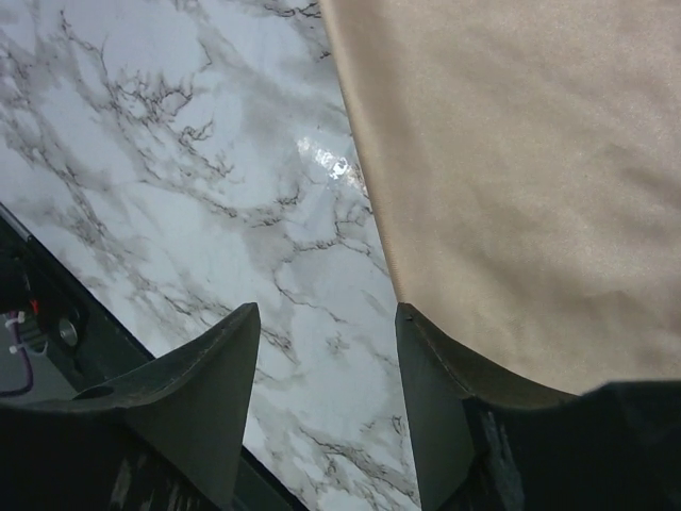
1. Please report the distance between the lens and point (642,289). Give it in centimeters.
18 centimeters
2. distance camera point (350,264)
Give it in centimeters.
24 centimeters
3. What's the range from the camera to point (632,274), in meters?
0.18 meters
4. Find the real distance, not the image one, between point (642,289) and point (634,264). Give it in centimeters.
1 centimeter
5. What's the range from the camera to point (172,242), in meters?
0.32 meters
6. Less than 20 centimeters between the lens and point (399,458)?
no
